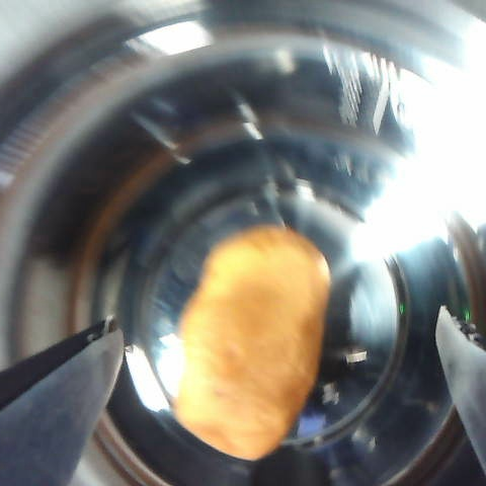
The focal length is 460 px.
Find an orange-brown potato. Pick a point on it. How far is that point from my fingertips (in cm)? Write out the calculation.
Where the fingertips would meet: pixel (283, 329), depth ≈ 13.4 cm
Orange-brown potato: pixel (253, 316), depth ≈ 15.7 cm
Ahead = object depth − fingertip depth = 15.7 − 13.4 = 2.3 cm
Right of the fingertips ≈ -1.0 cm
Down from the fingertips ≈ 0.0 cm
Total distance = √(ahead² + right² + down²) = √(2.3² + (-1.0)² + 0.0²) = 2.5 cm
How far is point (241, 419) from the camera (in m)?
0.15
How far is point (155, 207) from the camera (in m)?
0.23
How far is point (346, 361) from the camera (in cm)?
22.7
